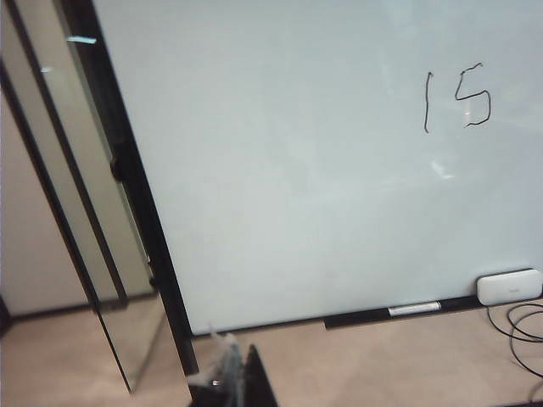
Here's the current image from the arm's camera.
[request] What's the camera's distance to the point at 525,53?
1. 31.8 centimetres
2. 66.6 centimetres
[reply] 2
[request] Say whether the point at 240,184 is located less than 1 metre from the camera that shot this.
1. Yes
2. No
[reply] 1
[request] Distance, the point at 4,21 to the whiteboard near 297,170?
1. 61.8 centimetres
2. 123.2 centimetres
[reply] 2
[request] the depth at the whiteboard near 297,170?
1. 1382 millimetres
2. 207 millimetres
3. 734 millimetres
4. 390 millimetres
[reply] 3
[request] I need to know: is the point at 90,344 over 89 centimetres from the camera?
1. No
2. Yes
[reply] 2
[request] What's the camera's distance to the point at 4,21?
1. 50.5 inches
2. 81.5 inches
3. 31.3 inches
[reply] 1
